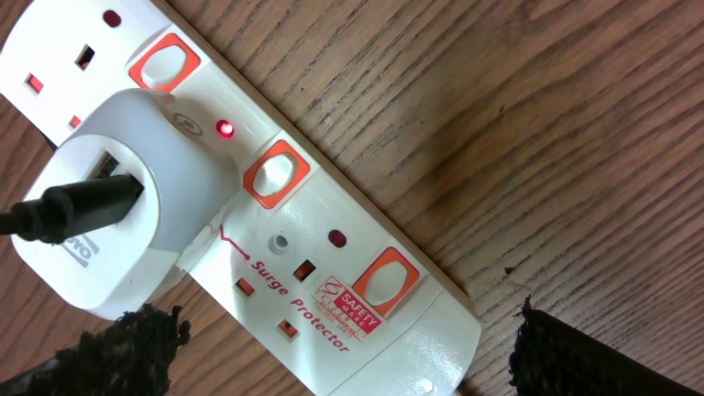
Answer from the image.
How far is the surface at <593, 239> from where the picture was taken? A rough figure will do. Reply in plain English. That's 134 millimeters.
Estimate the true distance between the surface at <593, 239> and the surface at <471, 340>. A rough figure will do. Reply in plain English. approx 61 millimeters
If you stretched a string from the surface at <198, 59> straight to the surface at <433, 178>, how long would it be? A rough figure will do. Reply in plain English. 96 millimeters
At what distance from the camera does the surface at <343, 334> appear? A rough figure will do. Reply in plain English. Estimated at 128 millimeters.
